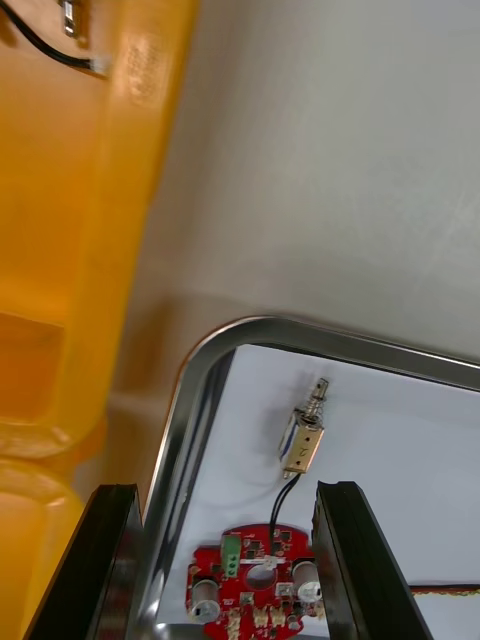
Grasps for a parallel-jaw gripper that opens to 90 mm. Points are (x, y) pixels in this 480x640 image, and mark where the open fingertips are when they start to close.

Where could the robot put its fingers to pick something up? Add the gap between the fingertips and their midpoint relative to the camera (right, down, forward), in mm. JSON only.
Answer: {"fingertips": [[271, 413], [334, 432]], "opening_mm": 38, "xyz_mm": [39, 61, 211]}

